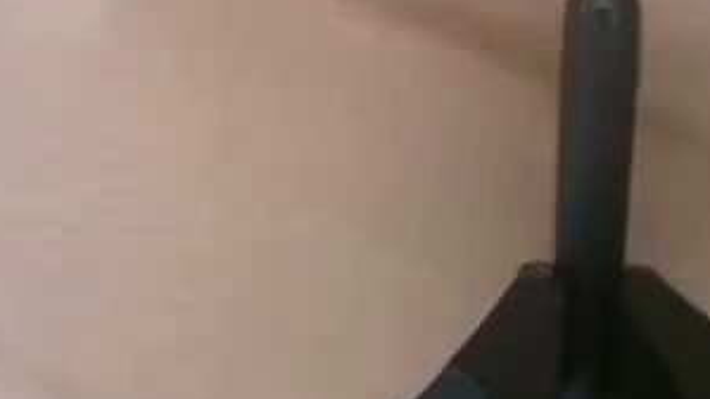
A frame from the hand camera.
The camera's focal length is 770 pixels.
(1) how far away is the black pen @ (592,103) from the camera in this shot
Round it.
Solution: 9 cm.
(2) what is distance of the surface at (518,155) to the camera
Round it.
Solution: 12 cm.
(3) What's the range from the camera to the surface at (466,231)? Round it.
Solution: 12 cm.
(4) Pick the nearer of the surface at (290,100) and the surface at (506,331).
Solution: The surface at (506,331).
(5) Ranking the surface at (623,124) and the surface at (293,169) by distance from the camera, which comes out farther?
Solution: The surface at (293,169).
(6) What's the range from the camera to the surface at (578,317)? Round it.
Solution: 10 cm.
